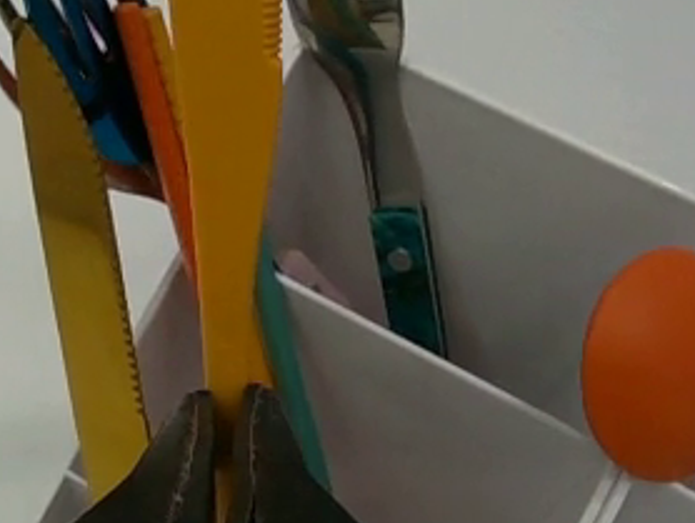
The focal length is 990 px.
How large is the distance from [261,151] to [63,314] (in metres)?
0.056

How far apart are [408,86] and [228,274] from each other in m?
0.089

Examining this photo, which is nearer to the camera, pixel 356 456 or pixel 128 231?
pixel 356 456

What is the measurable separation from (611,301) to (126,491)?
10.1cm

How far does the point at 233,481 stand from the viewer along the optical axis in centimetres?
10.9

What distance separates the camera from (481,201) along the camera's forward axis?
221 millimetres

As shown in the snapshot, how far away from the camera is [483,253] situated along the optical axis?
0.230 meters

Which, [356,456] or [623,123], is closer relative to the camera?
[356,456]

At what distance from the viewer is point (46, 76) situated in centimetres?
15.5

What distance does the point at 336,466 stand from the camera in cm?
21.7

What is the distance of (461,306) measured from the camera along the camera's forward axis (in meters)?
0.243

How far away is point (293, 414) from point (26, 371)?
0.127 m

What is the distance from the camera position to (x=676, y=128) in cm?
39.8

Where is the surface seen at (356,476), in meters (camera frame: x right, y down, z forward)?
(0.002, 0.047, 0.216)

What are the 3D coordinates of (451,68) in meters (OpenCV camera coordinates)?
(0.040, -0.076, 0.397)

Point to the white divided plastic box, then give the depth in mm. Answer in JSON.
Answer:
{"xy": [513, 231], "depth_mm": 222}

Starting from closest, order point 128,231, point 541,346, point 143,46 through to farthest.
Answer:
point 143,46
point 541,346
point 128,231

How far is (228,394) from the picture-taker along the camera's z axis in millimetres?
137

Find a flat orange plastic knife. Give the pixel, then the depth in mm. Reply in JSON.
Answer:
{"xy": [216, 56], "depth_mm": 125}
